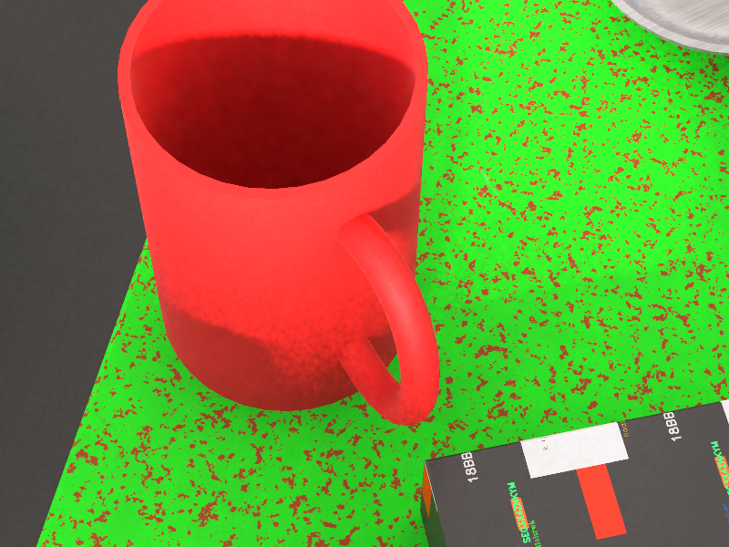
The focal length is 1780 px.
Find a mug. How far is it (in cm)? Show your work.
Location: (293, 251)
Opposite edges: (143, 218), (419, 207)
Size in pixels = √((419 − 143)² + (218 − 207)²) = 276 px
True size ≈ 7.1 cm
Depth = focal length × true size / size in pixels = 1780 × 7.1 / 276 = 45.8 cm
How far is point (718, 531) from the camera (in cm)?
45.5
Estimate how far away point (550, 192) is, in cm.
54.8
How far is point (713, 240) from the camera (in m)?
0.540
